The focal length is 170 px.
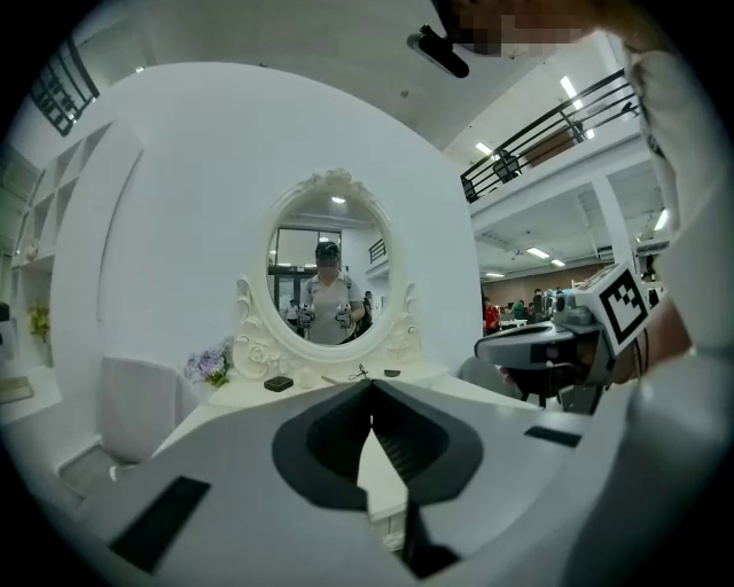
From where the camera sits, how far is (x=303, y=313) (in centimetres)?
55.0

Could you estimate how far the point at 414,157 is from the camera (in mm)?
790

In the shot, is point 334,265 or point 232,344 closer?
point 232,344

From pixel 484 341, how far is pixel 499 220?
10.053 ft

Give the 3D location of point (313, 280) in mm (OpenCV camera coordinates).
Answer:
(-187, -46, 578)

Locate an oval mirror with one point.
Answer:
(330, 288)

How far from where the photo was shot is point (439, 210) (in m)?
0.806

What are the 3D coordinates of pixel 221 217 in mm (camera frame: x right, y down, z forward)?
(-500, -263, 460)

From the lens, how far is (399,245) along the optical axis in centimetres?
65.8

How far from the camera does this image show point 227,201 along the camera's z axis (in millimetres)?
468

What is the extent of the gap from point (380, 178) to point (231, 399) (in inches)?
36.87

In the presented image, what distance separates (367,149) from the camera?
67.1cm

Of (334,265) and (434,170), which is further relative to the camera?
(434,170)

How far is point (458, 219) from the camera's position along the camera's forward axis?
2.857 ft

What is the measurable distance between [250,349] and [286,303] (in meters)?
0.179

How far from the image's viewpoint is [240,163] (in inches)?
19.23

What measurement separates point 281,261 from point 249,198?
267 mm
